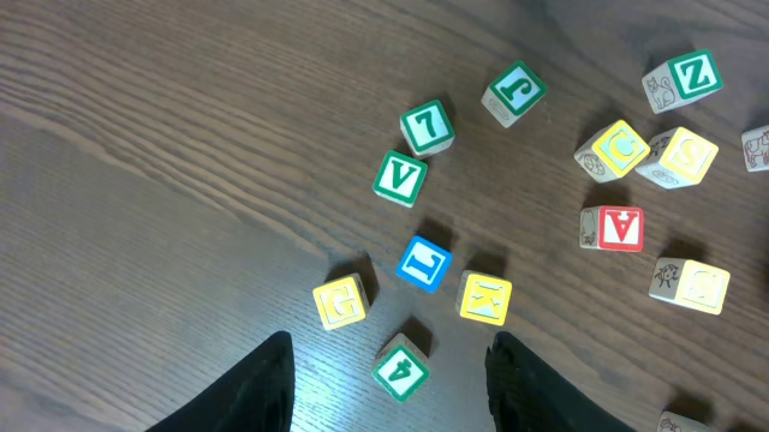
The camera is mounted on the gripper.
moving the yellow block at pixel (340, 295) right: does that increase its distance from the gripper? Answer in JSON.
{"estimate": false}
Would moving the gripper left take it toward the blue cube at pixel (425, 262)? Answer in JSON.
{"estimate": false}
